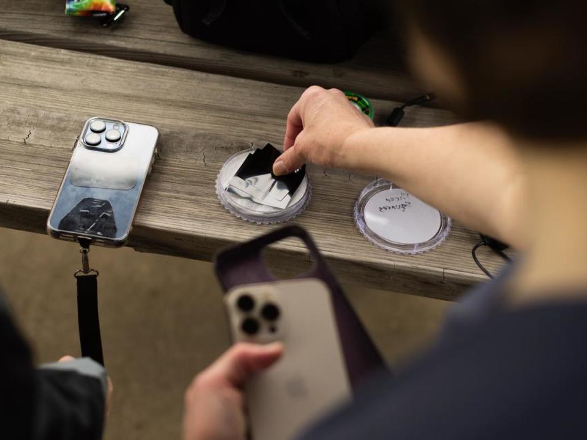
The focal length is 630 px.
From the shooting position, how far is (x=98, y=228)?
0.72m

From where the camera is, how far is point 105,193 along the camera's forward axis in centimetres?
74

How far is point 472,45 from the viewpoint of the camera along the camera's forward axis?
295mm

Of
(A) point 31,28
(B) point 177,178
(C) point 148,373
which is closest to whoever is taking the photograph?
(B) point 177,178

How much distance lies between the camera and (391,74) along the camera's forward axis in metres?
0.90

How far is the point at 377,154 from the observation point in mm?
708

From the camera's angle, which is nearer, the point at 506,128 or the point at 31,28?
the point at 506,128

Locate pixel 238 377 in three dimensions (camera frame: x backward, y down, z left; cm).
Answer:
(-52, 13, 5)

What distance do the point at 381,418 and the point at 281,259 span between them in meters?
0.45

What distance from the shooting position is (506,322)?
0.27m

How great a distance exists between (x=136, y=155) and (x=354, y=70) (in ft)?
1.11

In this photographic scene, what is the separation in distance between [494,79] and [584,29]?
0.15 ft

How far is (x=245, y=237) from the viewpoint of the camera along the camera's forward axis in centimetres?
72

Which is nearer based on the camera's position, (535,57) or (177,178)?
(535,57)

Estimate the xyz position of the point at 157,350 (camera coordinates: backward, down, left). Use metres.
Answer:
(-1.34, 0.28, 0.29)

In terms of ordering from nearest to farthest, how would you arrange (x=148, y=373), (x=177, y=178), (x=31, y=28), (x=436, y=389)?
(x=436, y=389), (x=177, y=178), (x=31, y=28), (x=148, y=373)

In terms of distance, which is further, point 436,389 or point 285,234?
point 285,234

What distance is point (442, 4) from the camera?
300mm

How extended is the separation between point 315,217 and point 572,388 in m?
0.50

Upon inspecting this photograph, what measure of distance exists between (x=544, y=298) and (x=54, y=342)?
1252 mm

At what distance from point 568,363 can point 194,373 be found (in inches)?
44.8

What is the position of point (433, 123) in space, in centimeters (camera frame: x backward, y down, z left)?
(-84, -13, -19)

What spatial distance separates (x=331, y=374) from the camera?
0.54m
